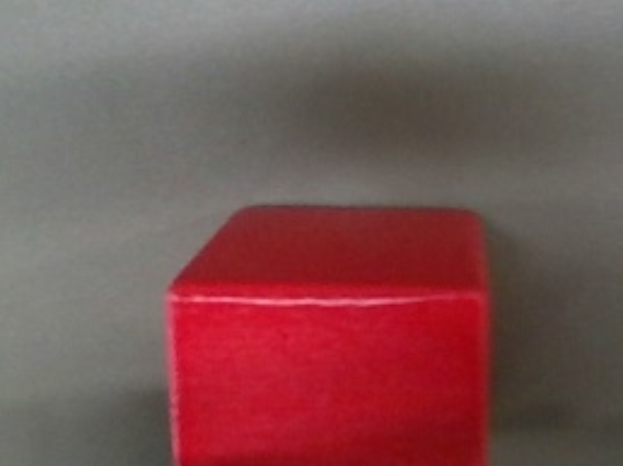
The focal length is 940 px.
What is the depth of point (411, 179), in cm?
17.6
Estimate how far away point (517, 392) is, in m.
0.185
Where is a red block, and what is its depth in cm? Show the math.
Position in the image: (329, 327)
Edges: (170, 387), (486, 387)
Apparent span = 486 - 170 = 316 px
Real span ≈ 4.5 cm
Depth = focal length · real span / apparent span = 940 · 4.5 / 316 = 13.4 cm
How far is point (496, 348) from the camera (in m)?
0.183
